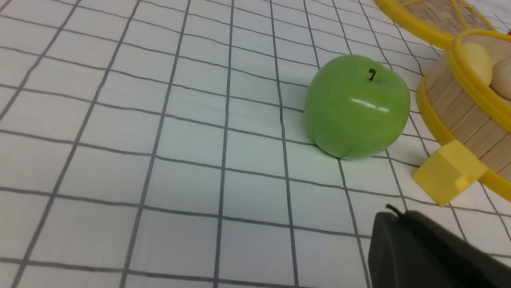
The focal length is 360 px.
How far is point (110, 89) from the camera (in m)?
0.27
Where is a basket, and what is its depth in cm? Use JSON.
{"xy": [465, 113], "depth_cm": 32.7}
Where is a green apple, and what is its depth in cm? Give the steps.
Pixel: (357, 102)
Opposite edges: (309, 86), (401, 132)
Span in the image = √((401 − 309)² + (132 − 86)²) = 103 px
Actual span ≈ 7.5 cm
Depth = focal length × actual span ÷ span in the image = 360 × 7.5 ÷ 103 = 26.2 cm
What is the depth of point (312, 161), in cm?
27.9
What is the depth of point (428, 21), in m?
0.50
